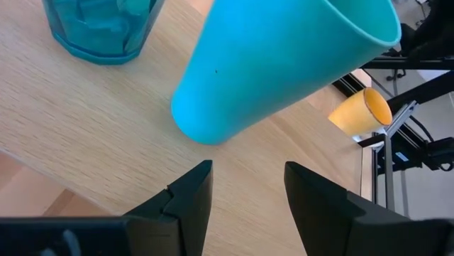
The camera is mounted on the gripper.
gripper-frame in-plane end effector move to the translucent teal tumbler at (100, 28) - 8.8cm to the left, 6.6cm up.
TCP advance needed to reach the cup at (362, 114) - 33.6cm.
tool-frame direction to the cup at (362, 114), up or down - Down.
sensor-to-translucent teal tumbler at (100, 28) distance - 13.8cm.
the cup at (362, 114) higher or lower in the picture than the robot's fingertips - Higher.
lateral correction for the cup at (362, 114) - Right.
